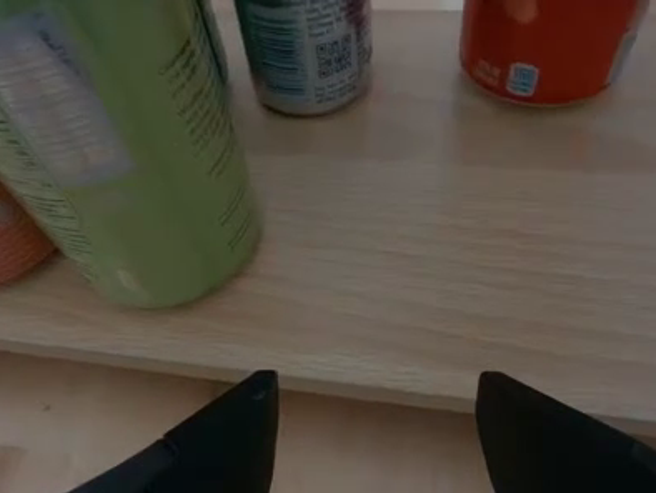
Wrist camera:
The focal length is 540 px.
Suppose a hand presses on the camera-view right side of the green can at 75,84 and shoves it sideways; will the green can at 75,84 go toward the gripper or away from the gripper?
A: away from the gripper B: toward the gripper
A: away from the gripper
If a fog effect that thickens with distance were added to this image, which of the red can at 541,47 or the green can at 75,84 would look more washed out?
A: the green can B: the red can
B: the red can
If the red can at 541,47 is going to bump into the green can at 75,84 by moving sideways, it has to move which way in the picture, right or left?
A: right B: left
B: left
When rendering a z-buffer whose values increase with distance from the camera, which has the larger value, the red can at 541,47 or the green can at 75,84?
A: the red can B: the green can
A: the red can
